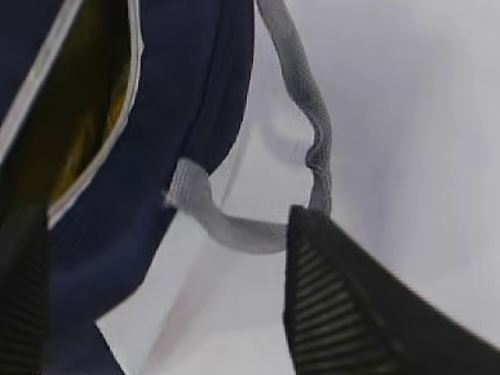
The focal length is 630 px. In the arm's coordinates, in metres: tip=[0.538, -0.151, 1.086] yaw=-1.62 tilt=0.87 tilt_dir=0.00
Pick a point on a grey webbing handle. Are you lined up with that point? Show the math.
Grey webbing handle: pixel (190, 193)
Spot straight below the gripper: (182, 364)
Error right in the picture ≈ 0.006 m
Error up in the picture ≈ 0.044 m
Picture right, in the arm's axes = (cos(yaw), sin(yaw)) = (cos(-1.62), sin(-1.62)) = (-0.049, -0.999)
Picture up, in the arm's axes = (-sin(yaw), cos(yaw)) = (0.999, -0.049)
Move = error right × picture right + error up × picture up = 0.006 × (-0.049, -0.999) + 0.044 × (0.999, -0.049) = (0.044, -0.008) m
Goal = tip + move = (0.538, -0.151) + (0.044, -0.008) = (0.582, -0.159) m
Distance to move = √(0.044² + (-0.008)²) = 0.045 m
Lined up (within 0.02 m)? 0.045 ≥ 0.02, so no
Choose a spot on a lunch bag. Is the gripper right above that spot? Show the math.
Lunch bag: pixel (142, 45)
Spot straight below the gripper: (182, 364)
Error right in the picture ≈ -0.011 m
Error up in the picture ≈ 0.106 m
Picture right, in the arm's axes = (cos(yaw), sin(yaw)) = (cos(-1.62), sin(-1.62)) = (-0.049, -0.999)
Picture up, in the arm's axes = (-sin(yaw), cos(yaw)) = (0.999, -0.049)
Move = error right × picture right + error up × picture up = -0.011 × (-0.049, -0.999) + 0.106 × (0.999, -0.049) = (0.106, 0.006) m
Goal = tip + move = (0.538, -0.151) + (0.106, 0.006) = (0.644, -0.145) m
Distance to move = √(0.106² + 0.006²) = 0.106 m
Lined up (within 0.02 m)? 0.106 ≥ 0.02, so no
